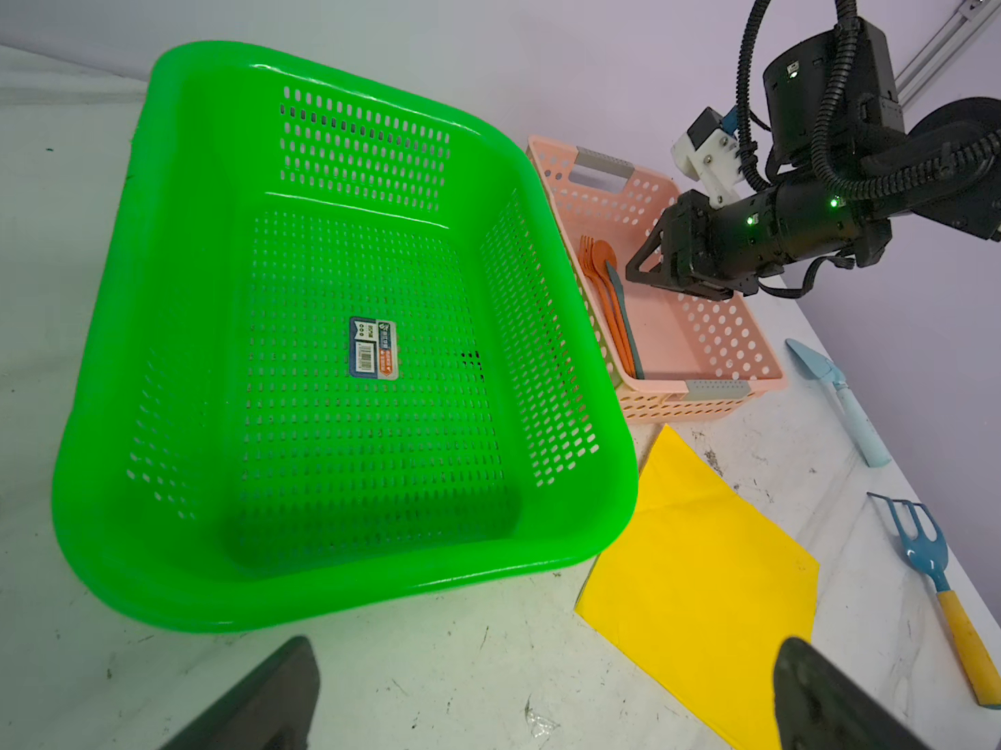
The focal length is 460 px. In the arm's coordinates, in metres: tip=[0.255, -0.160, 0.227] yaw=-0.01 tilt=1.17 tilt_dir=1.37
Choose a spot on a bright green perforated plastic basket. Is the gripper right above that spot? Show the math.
Bright green perforated plastic basket: pixel (119, 284)
Going straight down, the gripper lands at: (382, 743)
Gap right in the picture ≈ -0.164 m
Gap up in the picture ≈ 0.150 m
Picture right, in the arm's axes = (cos(yaw), sin(yaw)) = (cos(-0.01), sin(-0.01)) = (1.000, -0.010)
Picture up, in the arm's axes = (-sin(yaw), cos(yaw)) = (0.010, 1.000)
Move = gap right * picture right + gap up * picture up = -0.164 * (1.000, -0.010) + 0.150 * (0.010, 1.000) = (-0.163, 0.152) m
Target = tip + move = (0.255, -0.160) + (-0.163, 0.152) = (0.092, -0.008) m
Length of the move = sqrt((-0.163)^2 + 0.152^2) = 0.223 m
Lined up (within 0.02 m)? 0.223 >= 0.02, so no
